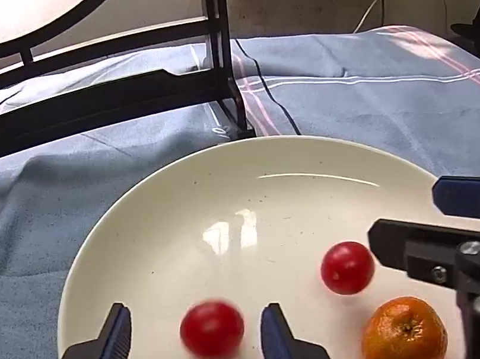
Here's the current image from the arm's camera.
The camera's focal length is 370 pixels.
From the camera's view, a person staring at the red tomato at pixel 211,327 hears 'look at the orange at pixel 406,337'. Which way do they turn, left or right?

right

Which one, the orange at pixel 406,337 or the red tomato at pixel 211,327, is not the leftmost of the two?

the orange

